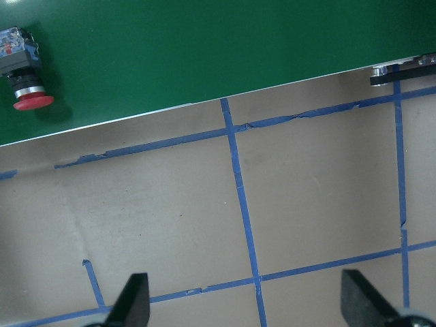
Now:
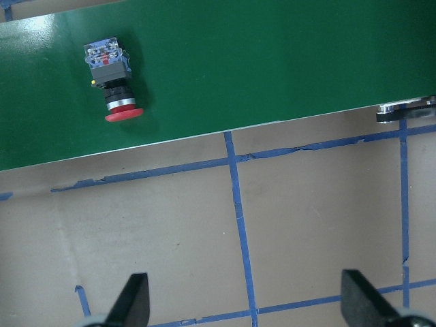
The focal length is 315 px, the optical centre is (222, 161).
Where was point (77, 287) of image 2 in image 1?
[84, 261]
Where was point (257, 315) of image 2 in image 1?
[261, 282]
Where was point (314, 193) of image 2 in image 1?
[311, 160]
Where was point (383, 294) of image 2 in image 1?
[383, 258]
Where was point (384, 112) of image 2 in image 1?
[377, 74]
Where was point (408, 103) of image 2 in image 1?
[400, 64]
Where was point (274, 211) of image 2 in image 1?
[273, 179]
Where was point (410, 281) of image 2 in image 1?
[409, 244]
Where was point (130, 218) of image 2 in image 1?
[133, 191]
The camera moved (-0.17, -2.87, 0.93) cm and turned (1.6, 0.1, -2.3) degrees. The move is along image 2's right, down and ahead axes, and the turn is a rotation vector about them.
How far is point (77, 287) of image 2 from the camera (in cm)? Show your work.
Match in image 1: (84, 261)
Lens distortion: small
Without the rotation = (84, 261) rotated by (-1.6, -0.1, 2.3) degrees = (78, 265)
Parallax in y = 265 - 287 = -22 px
Pixels from centre = 265 - 161 = 104 px
Depth = (focal length * move down - pixels from centre * move ahead) / parallax = (315 * (-2.87) - 104 * 0.93) / (-22) = (-904.05 - 96.72) / (-22) = -1000.77 / (-22) = 45.5 cm
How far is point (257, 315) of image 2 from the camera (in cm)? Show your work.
Match in image 1: (261, 282)
Lens distortion: small
Without the rotation = (261, 282) rotated by (-1.6, -0.1, 2.3) degrees = (256, 294)
Parallax in y = 294 - 315 = -21 px
Pixels from centre = 294 - 161 = 133 px
Depth = (focal length * move down - pixels from centre * move ahead) / parallax = (315 * (-2.87) - 133 * 0.93) / (-21) = (-904.05 - 123.69) / (-21) = -1027.74 / (-21) = 48.9 cm
